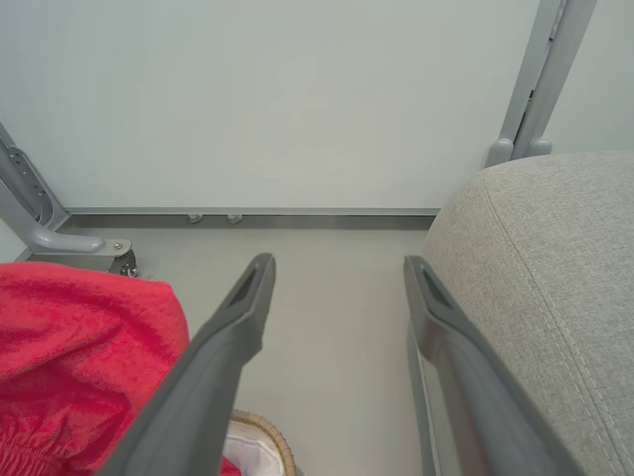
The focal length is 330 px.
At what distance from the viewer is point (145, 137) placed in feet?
2.044

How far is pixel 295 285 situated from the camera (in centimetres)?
64.7

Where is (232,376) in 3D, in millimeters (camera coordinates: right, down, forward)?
(-20, 33, 77)

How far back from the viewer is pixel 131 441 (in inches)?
2.20

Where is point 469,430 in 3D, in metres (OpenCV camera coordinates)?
(0.029, 0.037, 0.060)

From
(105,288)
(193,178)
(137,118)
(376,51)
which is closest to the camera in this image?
(105,288)

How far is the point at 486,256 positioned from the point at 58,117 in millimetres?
753

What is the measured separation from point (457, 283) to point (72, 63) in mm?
679

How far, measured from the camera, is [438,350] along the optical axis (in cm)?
7.8

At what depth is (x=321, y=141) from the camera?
59.8 centimetres

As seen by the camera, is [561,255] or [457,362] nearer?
[457,362]

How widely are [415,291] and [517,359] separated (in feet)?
0.553

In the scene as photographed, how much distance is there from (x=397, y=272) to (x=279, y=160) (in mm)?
322

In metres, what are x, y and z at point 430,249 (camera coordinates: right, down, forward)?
(0.132, 0.014, 0.371)

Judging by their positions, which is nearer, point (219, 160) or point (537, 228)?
point (537, 228)

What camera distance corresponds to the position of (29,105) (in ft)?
1.948

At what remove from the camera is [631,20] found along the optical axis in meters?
0.424

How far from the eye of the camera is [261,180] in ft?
2.185

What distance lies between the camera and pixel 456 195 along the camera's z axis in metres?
0.358

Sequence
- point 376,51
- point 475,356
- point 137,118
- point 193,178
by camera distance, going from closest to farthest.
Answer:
point 475,356 < point 376,51 < point 137,118 < point 193,178

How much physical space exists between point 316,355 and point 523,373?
0.378 m

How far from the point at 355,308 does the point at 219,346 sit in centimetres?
54.1

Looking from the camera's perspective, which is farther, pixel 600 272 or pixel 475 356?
pixel 600 272
